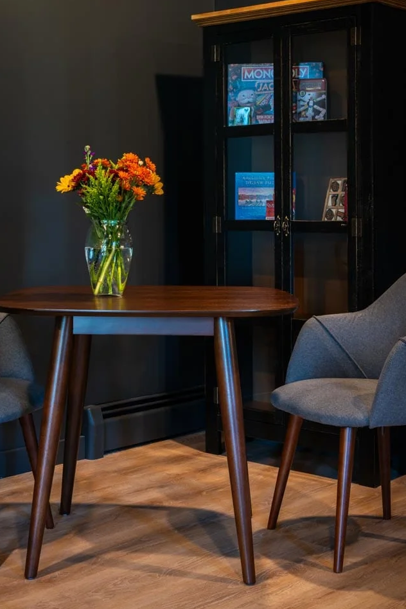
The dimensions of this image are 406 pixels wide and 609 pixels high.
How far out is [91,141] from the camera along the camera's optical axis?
4424 millimetres

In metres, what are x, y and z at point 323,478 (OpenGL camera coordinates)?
(0.49, -0.70, -4.11)

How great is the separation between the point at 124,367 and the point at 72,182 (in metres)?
1.56

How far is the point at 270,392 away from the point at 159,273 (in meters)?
0.81

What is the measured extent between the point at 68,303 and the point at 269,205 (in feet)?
4.87

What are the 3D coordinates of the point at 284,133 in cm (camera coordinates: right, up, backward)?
(34, 72, -418)

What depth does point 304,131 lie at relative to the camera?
4.14m

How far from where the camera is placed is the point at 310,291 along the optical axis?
4215 millimetres

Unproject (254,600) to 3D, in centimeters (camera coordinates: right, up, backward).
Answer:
(14, -82, -283)

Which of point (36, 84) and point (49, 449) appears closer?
point (49, 449)

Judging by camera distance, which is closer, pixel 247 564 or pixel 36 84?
pixel 247 564

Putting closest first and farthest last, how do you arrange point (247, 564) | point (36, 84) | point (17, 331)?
1. point (247, 564)
2. point (17, 331)
3. point (36, 84)

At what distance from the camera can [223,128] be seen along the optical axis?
14.4 ft

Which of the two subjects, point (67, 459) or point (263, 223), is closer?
point (67, 459)

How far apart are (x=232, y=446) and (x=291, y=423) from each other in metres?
0.47

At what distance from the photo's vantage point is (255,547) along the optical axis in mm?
3250

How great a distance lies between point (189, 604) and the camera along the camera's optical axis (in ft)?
9.16

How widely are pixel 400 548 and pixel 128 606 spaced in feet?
3.17

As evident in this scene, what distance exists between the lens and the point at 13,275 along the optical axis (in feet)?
13.5

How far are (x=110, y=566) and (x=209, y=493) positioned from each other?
85cm

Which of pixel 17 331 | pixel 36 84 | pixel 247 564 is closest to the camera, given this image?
pixel 247 564

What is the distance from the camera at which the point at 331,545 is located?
327cm

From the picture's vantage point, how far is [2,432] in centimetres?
409
